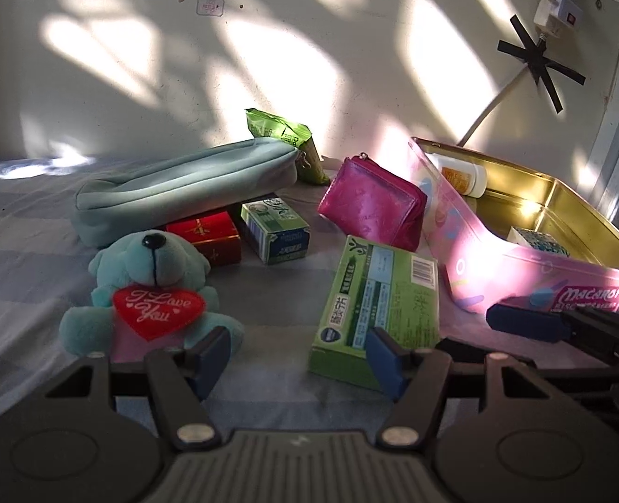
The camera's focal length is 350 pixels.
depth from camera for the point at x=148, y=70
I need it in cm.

37.9 cm

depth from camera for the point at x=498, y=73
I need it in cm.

43.8 cm

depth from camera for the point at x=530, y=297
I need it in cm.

26.0 cm

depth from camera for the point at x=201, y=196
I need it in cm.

27.6 cm

